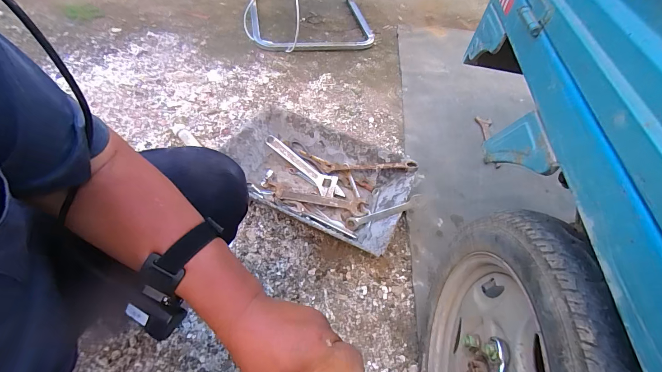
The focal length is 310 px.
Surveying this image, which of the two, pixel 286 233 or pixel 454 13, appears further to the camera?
pixel 454 13

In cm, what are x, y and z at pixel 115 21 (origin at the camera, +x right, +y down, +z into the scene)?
(-99.7, -76.3, 142.1)

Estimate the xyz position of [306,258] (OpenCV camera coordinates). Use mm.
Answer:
(-60, 175, 744)

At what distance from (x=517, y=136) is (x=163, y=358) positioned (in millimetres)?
705

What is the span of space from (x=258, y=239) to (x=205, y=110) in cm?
54.4

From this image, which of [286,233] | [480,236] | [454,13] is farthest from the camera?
[454,13]

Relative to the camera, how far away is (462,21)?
154.1cm

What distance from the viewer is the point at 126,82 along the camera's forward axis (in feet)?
3.645

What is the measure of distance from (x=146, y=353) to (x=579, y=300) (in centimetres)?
68.9

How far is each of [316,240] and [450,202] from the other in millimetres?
403

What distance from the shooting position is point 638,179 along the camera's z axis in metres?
0.213

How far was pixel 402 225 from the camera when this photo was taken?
817 millimetres

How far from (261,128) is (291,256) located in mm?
382

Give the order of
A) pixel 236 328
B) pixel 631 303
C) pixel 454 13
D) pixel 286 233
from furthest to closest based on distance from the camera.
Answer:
pixel 454 13
pixel 286 233
pixel 236 328
pixel 631 303

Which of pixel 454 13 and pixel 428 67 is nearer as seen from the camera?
pixel 428 67

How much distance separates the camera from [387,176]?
0.859m

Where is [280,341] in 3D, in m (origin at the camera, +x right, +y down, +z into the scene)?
(-0.044, 0.134, 0.265)

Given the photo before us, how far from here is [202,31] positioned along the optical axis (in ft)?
4.415

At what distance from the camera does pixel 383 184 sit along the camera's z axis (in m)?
0.865

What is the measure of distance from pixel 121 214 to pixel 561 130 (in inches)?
16.94

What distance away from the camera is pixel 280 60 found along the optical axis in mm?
1266

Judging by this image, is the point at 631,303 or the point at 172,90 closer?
the point at 631,303

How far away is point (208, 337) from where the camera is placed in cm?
62.1
